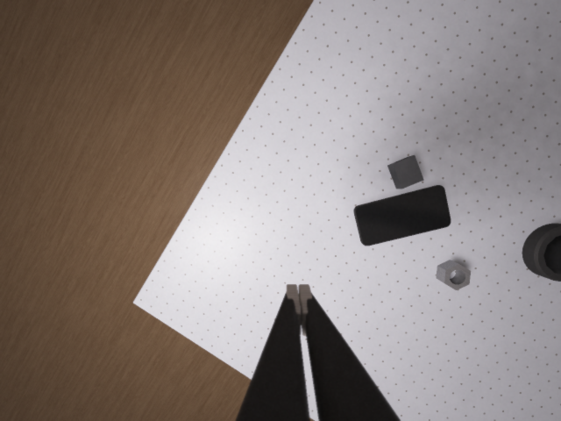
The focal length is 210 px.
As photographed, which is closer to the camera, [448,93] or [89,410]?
[448,93]

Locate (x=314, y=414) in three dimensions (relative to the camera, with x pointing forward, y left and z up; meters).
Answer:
(0.401, -0.064, -0.385)

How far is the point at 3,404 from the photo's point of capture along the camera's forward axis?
4.364 ft

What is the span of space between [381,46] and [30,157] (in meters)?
1.722

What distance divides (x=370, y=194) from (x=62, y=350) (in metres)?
1.915

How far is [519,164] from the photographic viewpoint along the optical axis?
1.100 feet

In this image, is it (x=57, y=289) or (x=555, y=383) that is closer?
(x=555, y=383)

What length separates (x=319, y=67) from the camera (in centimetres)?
33.7

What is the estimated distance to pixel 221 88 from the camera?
105.6cm

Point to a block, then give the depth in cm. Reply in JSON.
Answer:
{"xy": [405, 172], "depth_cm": 32.7}

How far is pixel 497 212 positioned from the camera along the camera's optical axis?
1.131 ft

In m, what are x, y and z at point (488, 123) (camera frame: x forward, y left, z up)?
(0.332, -0.325, 0.136)

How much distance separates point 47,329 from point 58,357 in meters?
0.183

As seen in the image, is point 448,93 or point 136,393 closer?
point 448,93

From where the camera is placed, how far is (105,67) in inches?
42.43

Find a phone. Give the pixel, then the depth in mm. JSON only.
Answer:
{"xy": [402, 216], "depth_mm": 346}

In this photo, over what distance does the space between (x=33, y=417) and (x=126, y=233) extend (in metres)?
1.366

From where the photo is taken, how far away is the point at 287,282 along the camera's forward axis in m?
0.377

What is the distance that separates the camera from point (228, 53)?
3.403ft

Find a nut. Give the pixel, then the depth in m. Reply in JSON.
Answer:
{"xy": [458, 277], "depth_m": 0.350}
